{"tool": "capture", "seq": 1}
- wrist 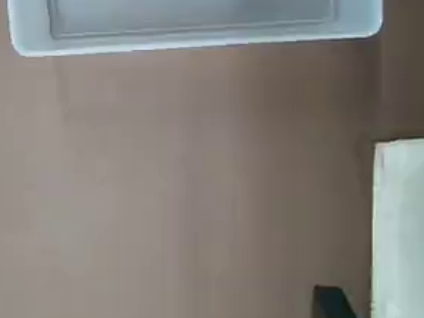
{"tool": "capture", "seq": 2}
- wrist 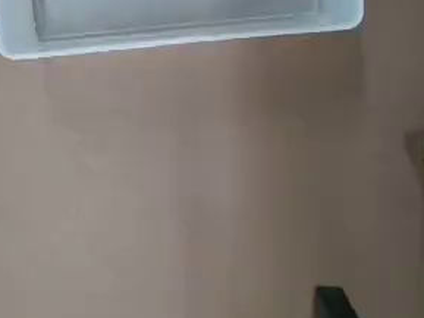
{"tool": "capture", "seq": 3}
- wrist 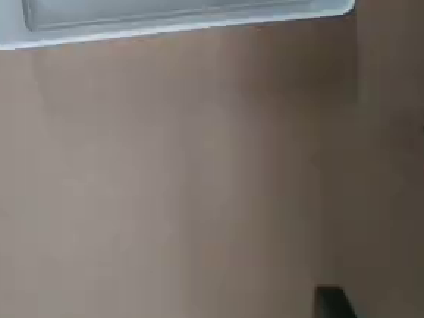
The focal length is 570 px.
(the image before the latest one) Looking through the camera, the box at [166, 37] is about 53.1cm away.
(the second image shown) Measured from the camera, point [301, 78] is 60.5cm away.
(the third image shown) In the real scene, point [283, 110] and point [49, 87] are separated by 24.9cm, point to point.
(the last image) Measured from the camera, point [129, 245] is 63.3cm away.
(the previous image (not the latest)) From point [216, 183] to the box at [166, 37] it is 17.6cm.
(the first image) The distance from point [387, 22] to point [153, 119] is 26.6cm.
